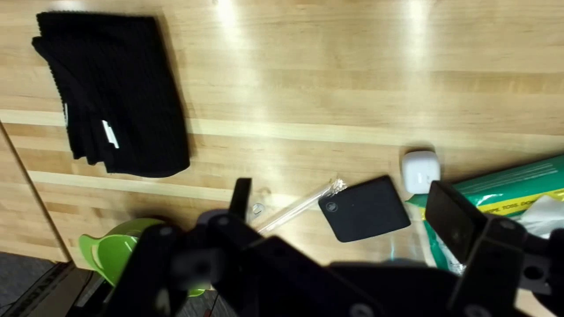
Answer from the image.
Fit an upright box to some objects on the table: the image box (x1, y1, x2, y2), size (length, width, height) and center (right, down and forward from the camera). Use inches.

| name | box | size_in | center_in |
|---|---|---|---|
| folded black cloth | [32, 12, 189, 177] | [9.4, 8.0, 1.3] | [-9.9, -3.5, 19.4] |
| black portable hard drive | [319, 176, 411, 242] | [4.5, 3.6, 0.6] | [5.0, 3.2, 20.0] |

